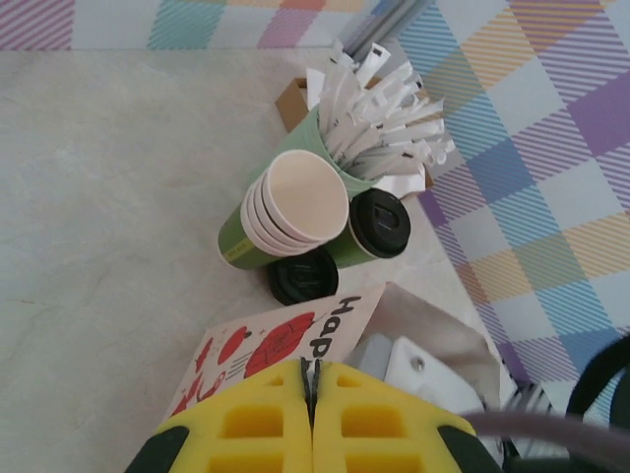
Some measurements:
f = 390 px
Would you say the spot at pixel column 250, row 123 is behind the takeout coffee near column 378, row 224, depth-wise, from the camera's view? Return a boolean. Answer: True
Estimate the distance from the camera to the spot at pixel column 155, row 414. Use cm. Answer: 36.1 cm
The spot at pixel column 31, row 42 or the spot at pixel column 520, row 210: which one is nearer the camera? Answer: The spot at pixel column 31, row 42
